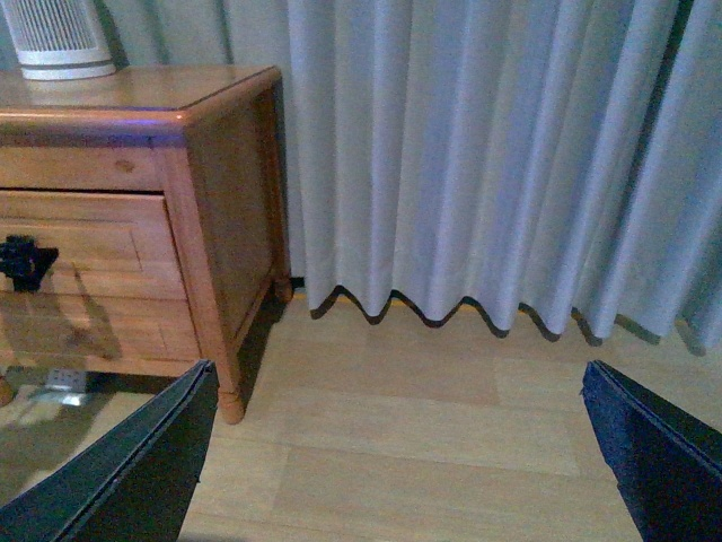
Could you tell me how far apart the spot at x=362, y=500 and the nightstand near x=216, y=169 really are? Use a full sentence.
The straight-line distance between the spot at x=362, y=500 and the nightstand near x=216, y=169 is 49.1cm.

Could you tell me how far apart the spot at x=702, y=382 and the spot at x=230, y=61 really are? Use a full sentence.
The straight-line distance between the spot at x=702, y=382 and the spot at x=230, y=61 is 102.7cm.

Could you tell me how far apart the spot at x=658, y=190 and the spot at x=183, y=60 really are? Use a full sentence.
The straight-line distance between the spot at x=658, y=190 and the spot at x=183, y=60 is 86.1cm.

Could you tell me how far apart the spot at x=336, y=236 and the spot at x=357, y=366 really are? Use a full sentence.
The straight-line distance between the spot at x=336, y=236 and the spot at x=357, y=366 is 26.4cm.

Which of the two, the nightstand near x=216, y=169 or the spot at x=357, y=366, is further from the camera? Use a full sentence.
For the nightstand near x=216, y=169 versus the spot at x=357, y=366, the deeper object is the spot at x=357, y=366.

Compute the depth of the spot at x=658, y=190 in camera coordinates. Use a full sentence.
The spot at x=658, y=190 is at a depth of 76.0cm.

